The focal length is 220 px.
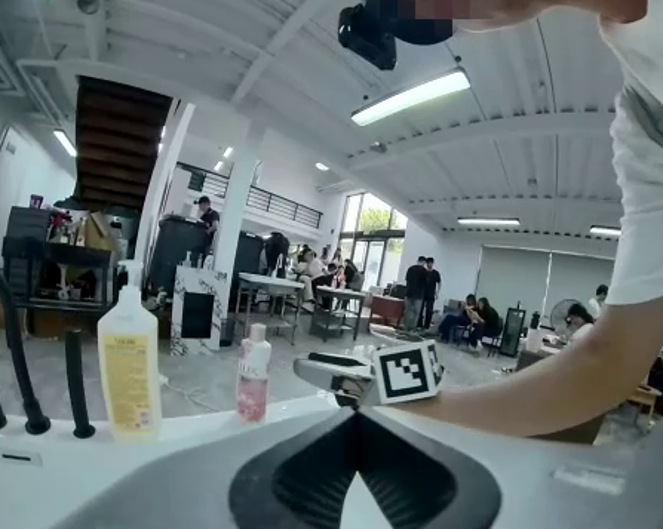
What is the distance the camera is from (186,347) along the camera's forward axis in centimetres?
175.9

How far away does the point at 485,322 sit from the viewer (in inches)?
141.95

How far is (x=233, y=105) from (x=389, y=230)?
12.372 feet

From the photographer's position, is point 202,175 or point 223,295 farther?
point 202,175

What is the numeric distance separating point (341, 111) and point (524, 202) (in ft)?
10.31

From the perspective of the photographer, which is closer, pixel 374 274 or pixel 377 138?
pixel 377 138

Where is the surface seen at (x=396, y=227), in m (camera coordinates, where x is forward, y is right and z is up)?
(4.882, 1.443, 0.850)

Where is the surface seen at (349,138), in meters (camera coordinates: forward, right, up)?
(3.012, 0.233, 1.791)

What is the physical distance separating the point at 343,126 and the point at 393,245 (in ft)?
9.25

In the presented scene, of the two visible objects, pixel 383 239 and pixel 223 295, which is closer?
pixel 223 295

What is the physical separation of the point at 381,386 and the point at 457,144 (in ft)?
9.36

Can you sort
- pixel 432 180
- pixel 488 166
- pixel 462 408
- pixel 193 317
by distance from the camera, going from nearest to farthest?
1. pixel 462 408
2. pixel 193 317
3. pixel 488 166
4. pixel 432 180

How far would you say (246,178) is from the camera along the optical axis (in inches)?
100.56

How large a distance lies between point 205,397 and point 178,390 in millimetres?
208

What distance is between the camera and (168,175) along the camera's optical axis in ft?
9.72

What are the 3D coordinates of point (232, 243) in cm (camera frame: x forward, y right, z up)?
(245.1, -112.2, 25.4)

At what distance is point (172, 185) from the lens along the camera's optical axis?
3.11 metres

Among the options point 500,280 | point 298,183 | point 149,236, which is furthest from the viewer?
point 298,183

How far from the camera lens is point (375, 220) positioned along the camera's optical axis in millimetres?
5157

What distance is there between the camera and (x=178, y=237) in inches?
89.28

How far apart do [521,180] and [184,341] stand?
4.61m

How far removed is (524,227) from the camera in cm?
392.3

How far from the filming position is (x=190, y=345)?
5.858 feet
